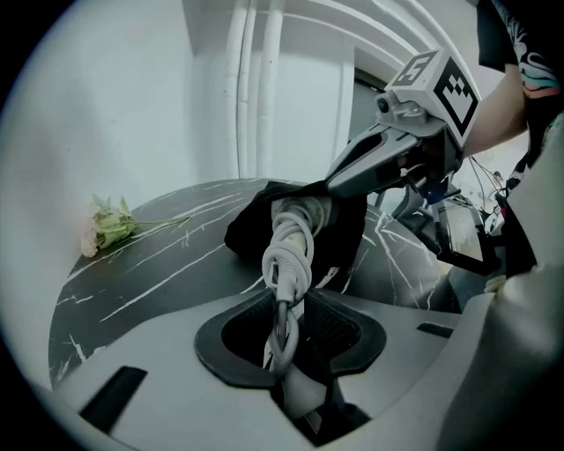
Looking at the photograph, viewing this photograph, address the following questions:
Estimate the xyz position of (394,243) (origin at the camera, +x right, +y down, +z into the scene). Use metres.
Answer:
(0.218, 0.037, 0.218)

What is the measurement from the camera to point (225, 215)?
27.7 cm

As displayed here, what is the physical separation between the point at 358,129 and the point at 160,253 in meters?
1.896

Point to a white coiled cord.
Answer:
(290, 252)

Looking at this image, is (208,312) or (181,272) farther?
(181,272)

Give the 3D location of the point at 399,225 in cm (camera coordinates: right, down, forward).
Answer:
(30.3, 0.0, 28.5)

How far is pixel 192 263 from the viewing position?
16.0 cm

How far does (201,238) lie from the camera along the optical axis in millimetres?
207

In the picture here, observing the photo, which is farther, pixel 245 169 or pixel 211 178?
pixel 211 178

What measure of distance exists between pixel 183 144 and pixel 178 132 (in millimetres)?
78

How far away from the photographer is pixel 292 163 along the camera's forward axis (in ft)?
2.953

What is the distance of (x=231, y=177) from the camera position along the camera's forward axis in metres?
0.694

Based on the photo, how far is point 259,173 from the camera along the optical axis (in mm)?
728

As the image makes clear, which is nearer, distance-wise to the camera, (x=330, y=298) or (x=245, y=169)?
(x=330, y=298)

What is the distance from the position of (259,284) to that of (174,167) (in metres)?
0.741

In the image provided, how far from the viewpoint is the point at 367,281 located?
151mm

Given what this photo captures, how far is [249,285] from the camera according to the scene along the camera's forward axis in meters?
0.142
